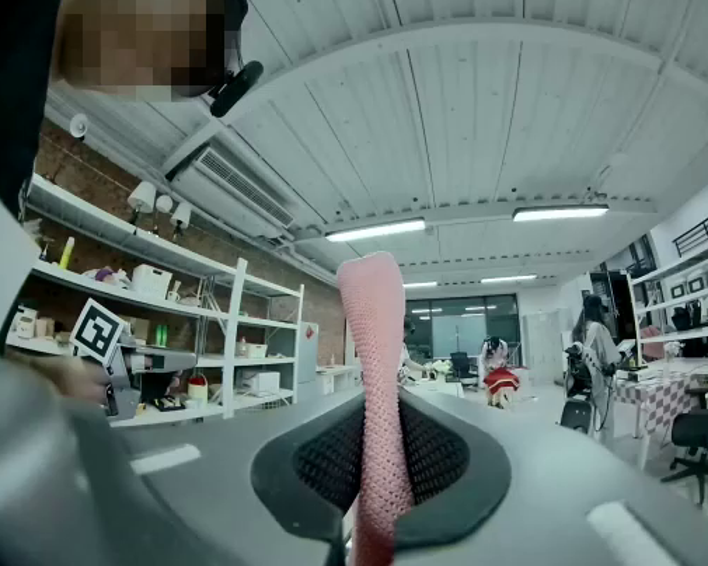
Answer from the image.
### Work out how far the surface at <349, 185> is from the camera's viewpoint. [meters] Return JSON.
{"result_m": 2.21}

### Measure how far the surface at <452, 329> and the surface at <203, 157> are from each other. [meters] Return JSON.
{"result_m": 5.67}

### I want the one farther from the camera, the surface at <452, 329> or the surface at <203, 157>. Return JSON.
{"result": "surface at <452, 329>"}

### depth of the surface at <454, 167>
[meters] Return JSON.
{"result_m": 1.76}

### How far into the scene is the surface at <456, 147>, counting from the camera in meters? Return JSON.
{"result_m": 1.54}

### what is distance of the surface at <488, 147> to the camera
[meters] Return JSON.
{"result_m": 1.45}

### Give the depth of the surface at <281, 216> relative to the camera. [meters] Return JSON.
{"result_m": 2.43}

